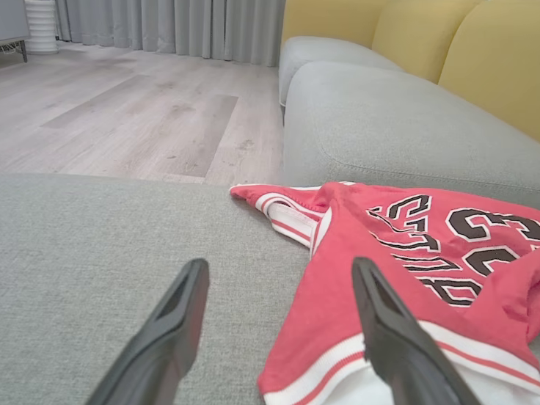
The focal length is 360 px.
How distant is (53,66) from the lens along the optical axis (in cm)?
248.3

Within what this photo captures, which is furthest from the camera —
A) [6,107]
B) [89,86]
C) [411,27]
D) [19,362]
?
[89,86]

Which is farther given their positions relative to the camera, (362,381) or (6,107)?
(6,107)

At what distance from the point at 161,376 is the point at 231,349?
12.5cm

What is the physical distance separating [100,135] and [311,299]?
1.516 m

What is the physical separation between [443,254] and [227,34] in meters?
3.550

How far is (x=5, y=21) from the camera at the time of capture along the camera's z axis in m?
2.251

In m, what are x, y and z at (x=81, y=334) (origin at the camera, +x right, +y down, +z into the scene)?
(-0.102, 0.071, 0.188)

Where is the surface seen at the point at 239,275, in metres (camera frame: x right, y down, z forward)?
(-0.020, 0.050, 0.240)

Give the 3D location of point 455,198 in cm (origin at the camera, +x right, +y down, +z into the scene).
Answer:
(17.4, -0.4, 33.1)

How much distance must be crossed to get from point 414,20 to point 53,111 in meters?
1.783

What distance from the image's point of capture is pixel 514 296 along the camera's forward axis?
21.1cm

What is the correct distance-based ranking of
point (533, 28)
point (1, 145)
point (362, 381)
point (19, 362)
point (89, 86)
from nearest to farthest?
1. point (362, 381)
2. point (19, 362)
3. point (533, 28)
4. point (1, 145)
5. point (89, 86)

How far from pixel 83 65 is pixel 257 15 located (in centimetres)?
157.5

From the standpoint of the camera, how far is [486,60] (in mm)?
1194

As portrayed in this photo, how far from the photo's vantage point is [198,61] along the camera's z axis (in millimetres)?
3231

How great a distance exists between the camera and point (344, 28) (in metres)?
2.634

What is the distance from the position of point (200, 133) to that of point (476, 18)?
3.773ft

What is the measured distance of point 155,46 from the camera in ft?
11.360

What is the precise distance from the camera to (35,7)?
2597 millimetres

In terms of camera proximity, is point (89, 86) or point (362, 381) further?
point (89, 86)

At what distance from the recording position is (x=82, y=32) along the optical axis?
133.73 inches

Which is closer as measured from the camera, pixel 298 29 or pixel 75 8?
pixel 298 29
